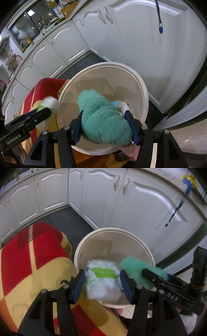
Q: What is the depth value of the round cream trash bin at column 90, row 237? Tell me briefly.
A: Approximately 256 millimetres.
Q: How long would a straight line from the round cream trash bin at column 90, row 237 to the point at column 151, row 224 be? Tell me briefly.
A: approx 311 millimetres
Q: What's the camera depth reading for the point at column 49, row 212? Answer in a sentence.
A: It's about 906 millimetres away.
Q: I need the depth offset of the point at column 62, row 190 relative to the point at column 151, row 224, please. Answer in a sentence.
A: The gap is 428 millimetres.
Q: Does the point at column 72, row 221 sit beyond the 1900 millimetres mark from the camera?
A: Nope.
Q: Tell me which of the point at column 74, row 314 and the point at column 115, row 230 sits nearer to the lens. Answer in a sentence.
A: The point at column 74, row 314 sits closer.
